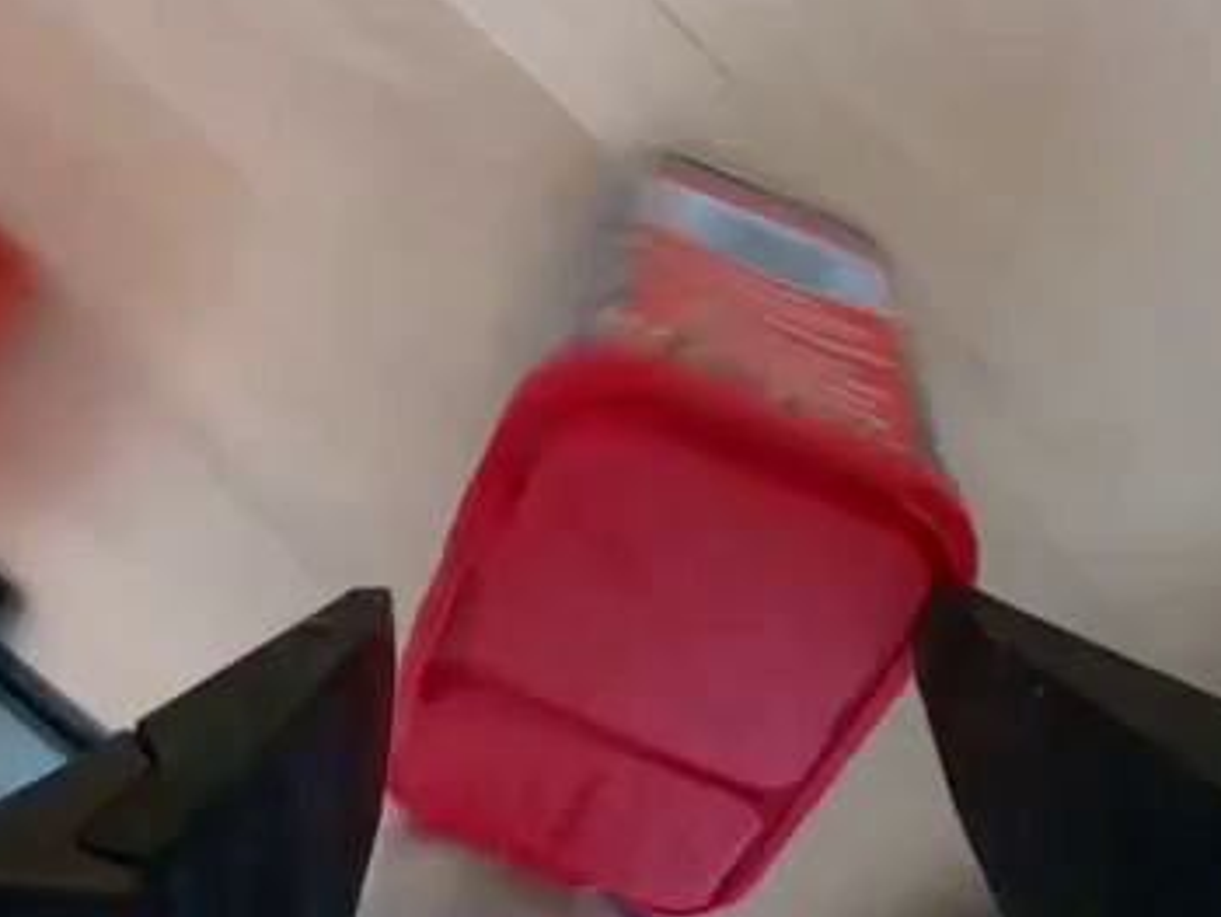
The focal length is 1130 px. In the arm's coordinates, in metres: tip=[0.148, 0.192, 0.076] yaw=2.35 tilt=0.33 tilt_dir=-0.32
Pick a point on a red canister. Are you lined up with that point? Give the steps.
Red canister: at (685, 625)
Where the gripper would land: (655, 630)
Gap right in the image ≈ 0.003 m
Gap up in the image ≈ 0.001 m
Image right, in the arm's axes = (cos(yaw), sin(yaw)) = (cos(2.35), sin(2.35)) = (-0.703, 0.711)
Image up, in the arm's axes = (-sin(yaw), cos(yaw)) = (-0.711, -0.703)
Move = gap right × image right + gap up × image up = 0.003 × (-0.703, 0.711) + 0.001 × (-0.711, -0.703) = (-0.003, 0.001) m
Target = tip + move = (0.148, 0.192) + (-0.003, 0.001) = (0.145, 0.193) m
Distance to move = √((-0.003)² + 0.001²) = 0.003 m
Lined up (within 0.02 m)? 0.003 < 0.02, so yes
